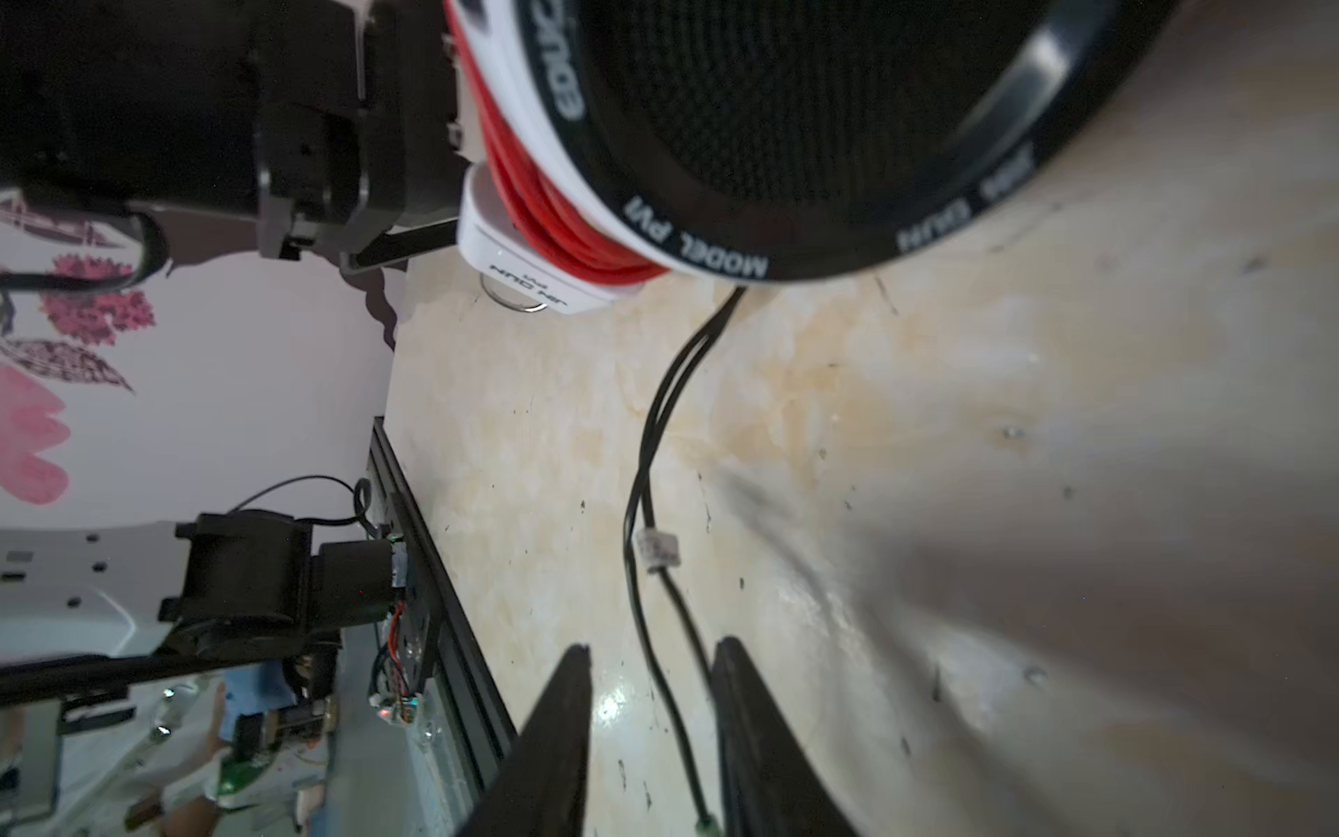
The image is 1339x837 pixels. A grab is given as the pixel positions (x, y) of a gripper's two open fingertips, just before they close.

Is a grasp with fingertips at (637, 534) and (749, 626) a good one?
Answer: Yes

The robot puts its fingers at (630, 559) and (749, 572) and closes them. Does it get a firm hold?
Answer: Yes

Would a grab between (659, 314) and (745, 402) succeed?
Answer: No

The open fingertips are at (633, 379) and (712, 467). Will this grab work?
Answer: Yes

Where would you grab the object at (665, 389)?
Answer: [[637, 366], [711, 467]]

